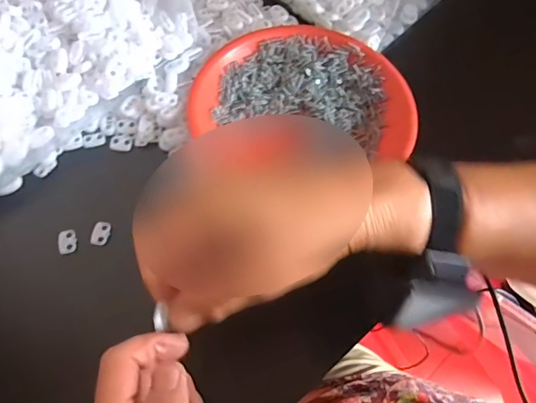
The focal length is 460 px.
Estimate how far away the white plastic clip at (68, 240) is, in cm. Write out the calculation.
Endpoints: (67, 229), (67, 254)
Actual span: about 2.0 cm
Span in pixels = 254 - 229 = 25 px
Distance = focal length * actual span / span in pixels = 460 * 2.0 / 25 = 36.8 cm
